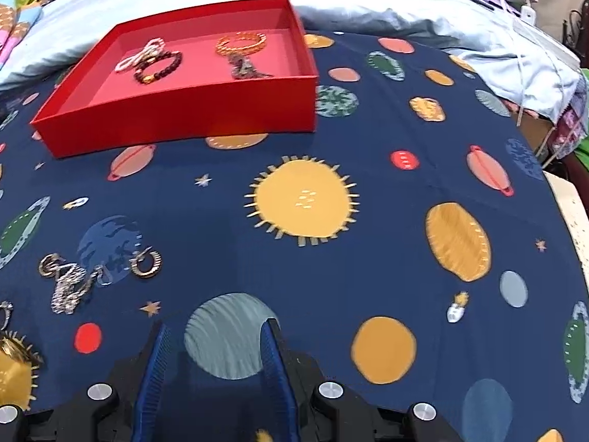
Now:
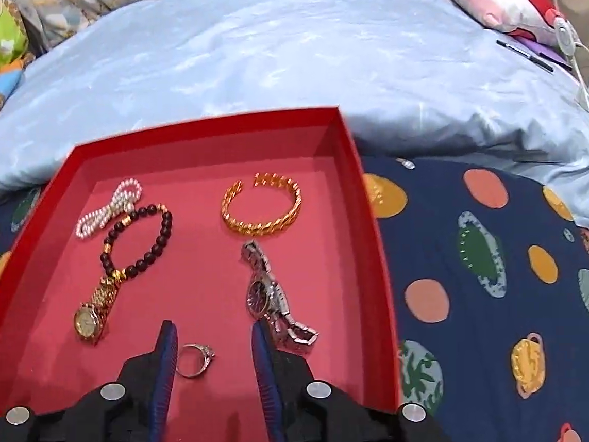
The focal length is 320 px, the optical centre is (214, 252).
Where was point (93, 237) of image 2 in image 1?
[128, 69]
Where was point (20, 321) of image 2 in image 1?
[75, 106]
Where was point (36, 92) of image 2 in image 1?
[60, 17]
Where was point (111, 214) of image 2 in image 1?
[142, 57]
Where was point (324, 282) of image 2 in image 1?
[277, 68]
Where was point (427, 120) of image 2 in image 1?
[352, 10]
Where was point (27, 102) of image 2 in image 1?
[55, 23]
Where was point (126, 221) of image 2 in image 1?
[152, 60]
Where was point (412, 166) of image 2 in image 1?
[341, 33]
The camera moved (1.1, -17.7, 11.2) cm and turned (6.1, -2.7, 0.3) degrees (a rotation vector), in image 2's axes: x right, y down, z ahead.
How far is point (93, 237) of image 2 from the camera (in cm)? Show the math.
Match in image 1: (128, 69)
Lens distortion: too large to triangulate
Estimated depth ≈ 25.9 cm
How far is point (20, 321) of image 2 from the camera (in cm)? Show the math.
Match in image 1: (75, 106)
Lens distortion: too large to triangulate
Estimated depth ≈ 20.7 cm
